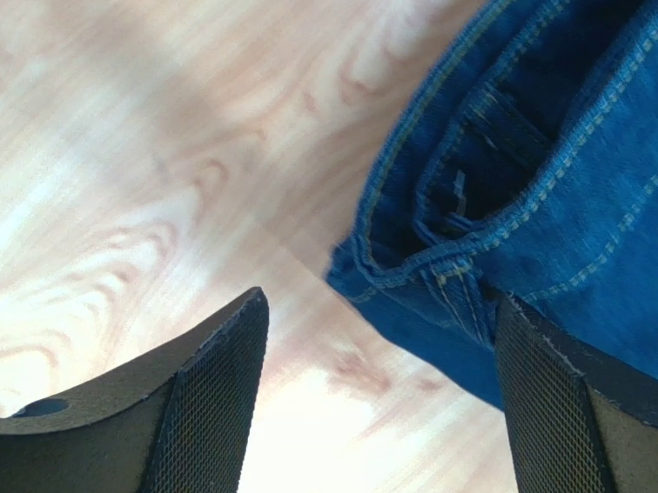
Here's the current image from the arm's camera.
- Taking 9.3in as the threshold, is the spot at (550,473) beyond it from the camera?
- no
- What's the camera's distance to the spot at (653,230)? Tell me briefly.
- The spot at (653,230) sits 7.9in from the camera.
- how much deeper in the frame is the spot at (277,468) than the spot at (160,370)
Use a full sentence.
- Along the optical axis, the spot at (277,468) lies beyond the spot at (160,370) by 6.1in.
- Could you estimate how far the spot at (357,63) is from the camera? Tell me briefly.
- The spot at (357,63) appears at a camera distance of 7.6in.
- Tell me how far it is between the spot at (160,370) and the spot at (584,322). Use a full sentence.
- The real-world distance between the spot at (160,370) and the spot at (584,322) is approximately 6.5in.
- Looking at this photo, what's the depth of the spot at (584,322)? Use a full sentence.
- In this image, the depth of the spot at (584,322) is roughly 8.1in.
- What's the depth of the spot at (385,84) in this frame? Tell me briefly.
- The depth of the spot at (385,84) is 7.7in.
